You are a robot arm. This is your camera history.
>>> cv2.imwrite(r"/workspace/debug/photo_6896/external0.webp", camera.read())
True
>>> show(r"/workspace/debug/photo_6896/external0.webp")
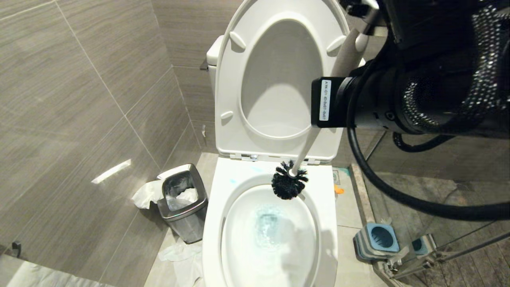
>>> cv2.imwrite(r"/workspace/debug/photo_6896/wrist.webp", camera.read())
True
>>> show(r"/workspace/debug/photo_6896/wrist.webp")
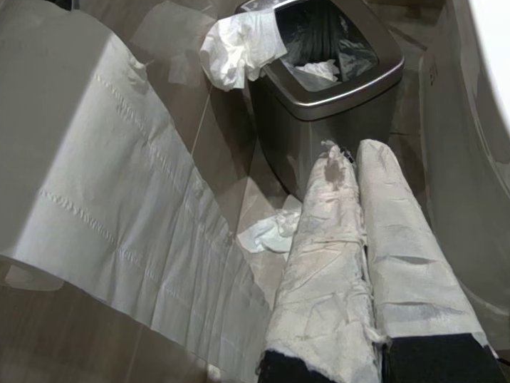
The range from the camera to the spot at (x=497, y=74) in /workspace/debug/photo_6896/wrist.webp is 0.398 meters.
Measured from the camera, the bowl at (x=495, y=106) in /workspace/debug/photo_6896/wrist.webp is 0.386 meters away.
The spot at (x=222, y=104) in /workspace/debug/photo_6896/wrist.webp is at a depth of 0.669 meters.
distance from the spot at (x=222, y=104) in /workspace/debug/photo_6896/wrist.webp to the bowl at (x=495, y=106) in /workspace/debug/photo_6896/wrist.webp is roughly 0.385 meters
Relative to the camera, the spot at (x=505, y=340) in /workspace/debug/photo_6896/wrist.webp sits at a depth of 0.661 meters.
